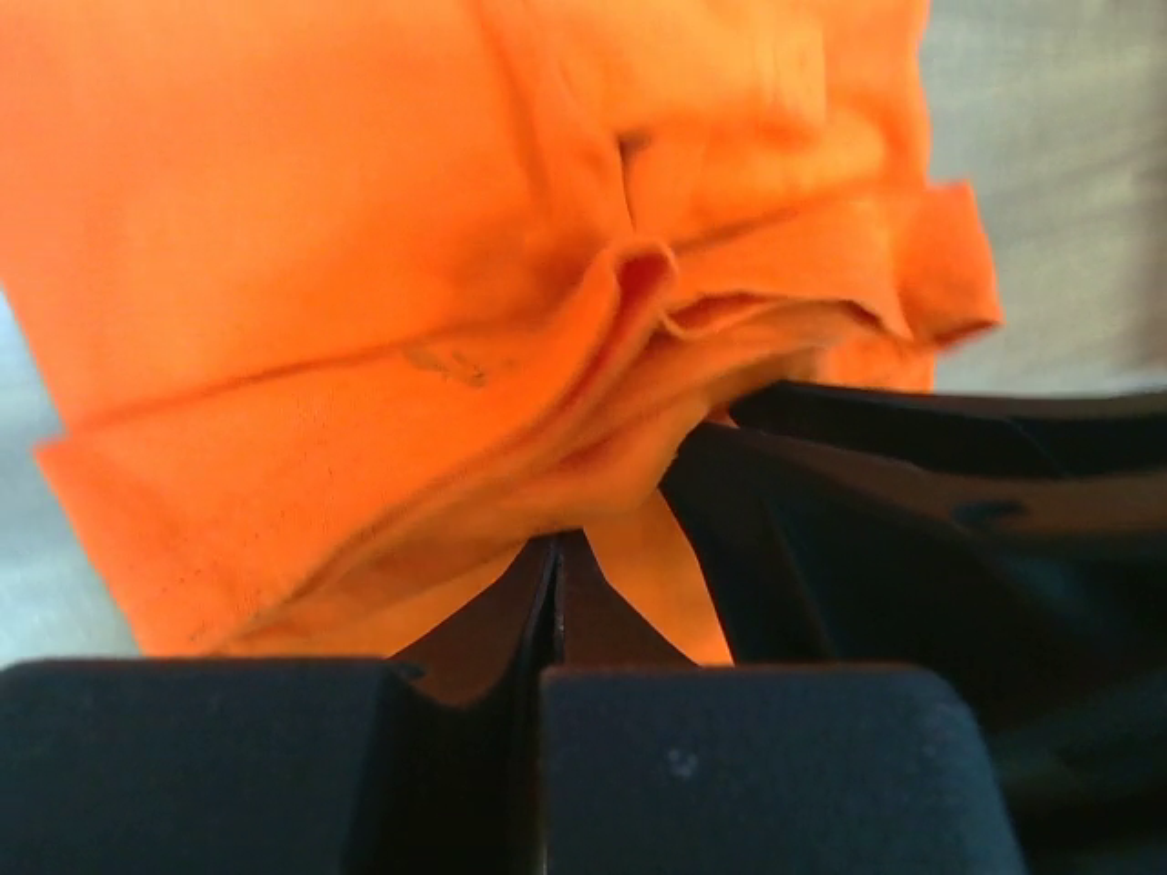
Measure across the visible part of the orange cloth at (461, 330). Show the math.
Physical size ≈ 20.8 cm
Edge pixels: (26, 330), (976, 330)
Size in the image = 976 - 26 = 950 px
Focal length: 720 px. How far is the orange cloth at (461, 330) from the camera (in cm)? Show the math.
Distance from the camera = focal length × physical size / size in the image = 720 × 20.8 / 950 = 15.8 cm
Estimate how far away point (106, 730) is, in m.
0.032
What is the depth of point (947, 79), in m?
0.203
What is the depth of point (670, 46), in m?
0.150
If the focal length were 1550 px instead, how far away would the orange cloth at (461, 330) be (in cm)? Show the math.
Distance from the camera = focal length × physical size / size in the image = 1550 × 20.8 / 950 = 33.9 cm
